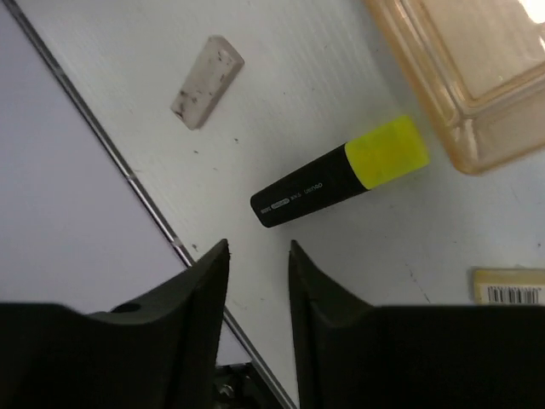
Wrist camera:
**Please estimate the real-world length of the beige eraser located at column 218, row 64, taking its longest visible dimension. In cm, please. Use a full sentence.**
The estimate for the length of the beige eraser located at column 218, row 64 is 5.3 centimetres.

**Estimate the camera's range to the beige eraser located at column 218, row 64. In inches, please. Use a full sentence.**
The camera is separated from the beige eraser located at column 218, row 64 by 7.1 inches.

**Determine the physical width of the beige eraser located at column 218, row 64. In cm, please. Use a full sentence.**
In reality, the beige eraser located at column 218, row 64 is 2.2 centimetres wide.

